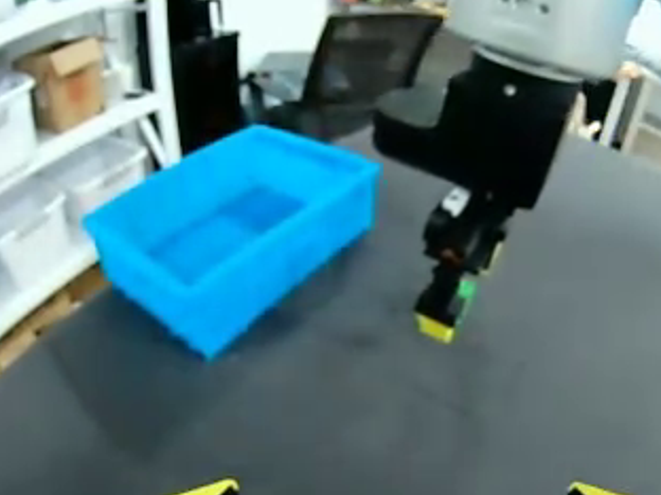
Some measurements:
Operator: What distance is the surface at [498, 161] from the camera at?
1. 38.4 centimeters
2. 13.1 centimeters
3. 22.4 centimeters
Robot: 3
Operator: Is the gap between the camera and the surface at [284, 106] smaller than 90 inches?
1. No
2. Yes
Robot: 2
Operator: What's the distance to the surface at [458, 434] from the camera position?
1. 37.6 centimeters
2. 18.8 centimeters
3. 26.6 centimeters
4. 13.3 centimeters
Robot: 3
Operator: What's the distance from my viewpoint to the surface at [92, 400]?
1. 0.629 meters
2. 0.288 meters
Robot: 2
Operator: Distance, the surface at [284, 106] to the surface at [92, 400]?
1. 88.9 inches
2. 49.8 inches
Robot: 2
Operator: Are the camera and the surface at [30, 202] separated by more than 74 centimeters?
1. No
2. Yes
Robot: 2
